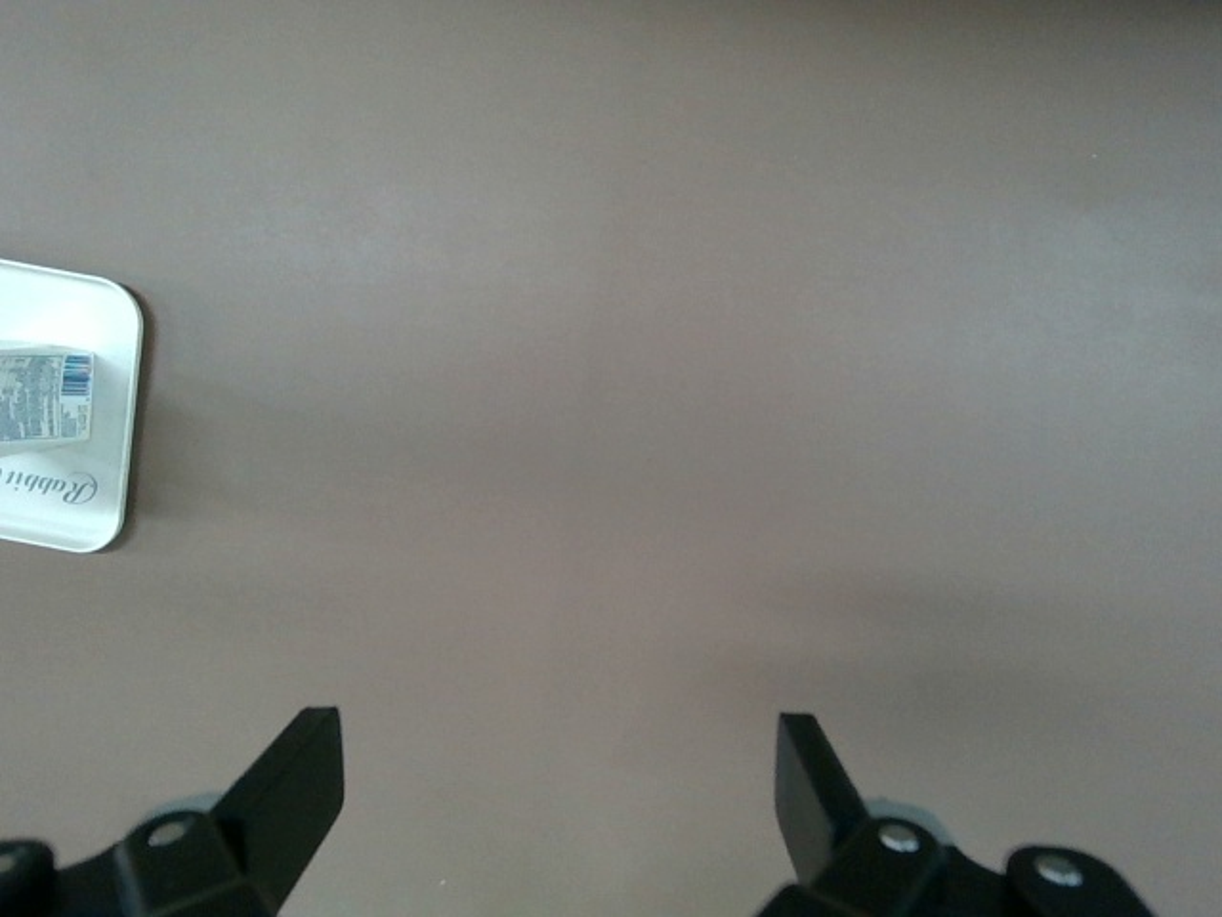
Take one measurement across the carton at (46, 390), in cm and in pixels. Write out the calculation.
Actual size ≈ 7.2 cm
Opposite edges: (46, 350), (46, 446)
Size in pixels = 446 - 350 = 96 px
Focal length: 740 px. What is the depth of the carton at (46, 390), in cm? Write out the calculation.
Distance = focal length × actual size / size in pixels = 740 × 7.2 / 96 = 55.5 cm
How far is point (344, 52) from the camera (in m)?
0.551
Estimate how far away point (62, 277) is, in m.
0.573
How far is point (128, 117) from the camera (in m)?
0.561
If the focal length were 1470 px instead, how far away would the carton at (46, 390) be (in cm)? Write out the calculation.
Distance = focal length × actual size / size in pixels = 1470 × 7.2 / 96 = 110.2 cm
